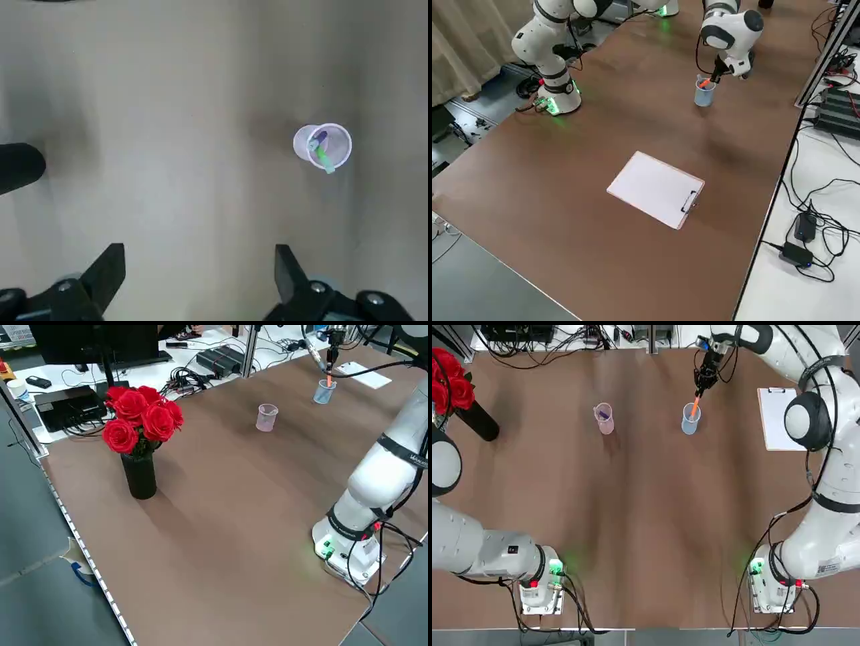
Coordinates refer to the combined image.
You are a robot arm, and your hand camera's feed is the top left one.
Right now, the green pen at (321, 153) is 0.445 m from the gripper tips.
